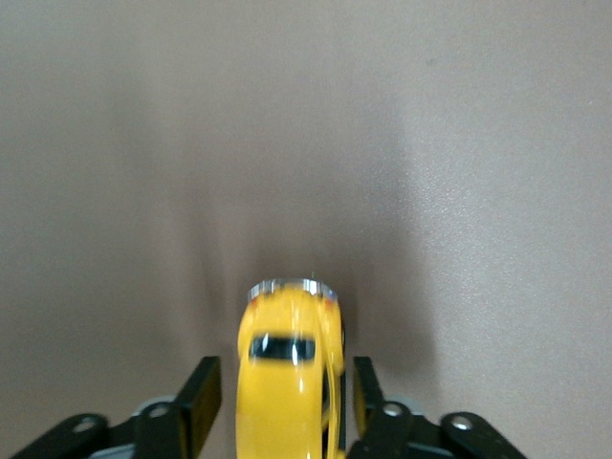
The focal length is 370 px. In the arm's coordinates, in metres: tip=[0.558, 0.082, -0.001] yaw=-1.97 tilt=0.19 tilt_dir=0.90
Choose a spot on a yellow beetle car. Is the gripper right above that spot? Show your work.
Yellow beetle car: at (290, 401)
Where the gripper would land: (285, 373)
Offset right in the picture ≈ 0.011 m
Offset up in the picture ≈ 0.006 m (as if seen from straight overhead; perspective puts the point's pixel below the landing spot)
Picture right, in the arm's axes = (cos(yaw), sin(yaw)) = (cos(-1.97), sin(-1.97)) = (-0.389, -0.921)
Picture up, in the arm's axes = (-sin(yaw), cos(yaw)) = (0.921, -0.389)
Move = offset right · picture right + offset up · picture up = 0.011 · (-0.389, -0.921) + 0.006 · (0.921, -0.389) = (0.001, -0.012) m
Goal = tip + move = (0.558, 0.082) + (0.001, -0.012) = (0.559, 0.070) m
Length of the move = √(0.001² + (-0.012)²) = 0.012 m
Lined up (within 0.02 m)? 0.012 < 0.02, so yes
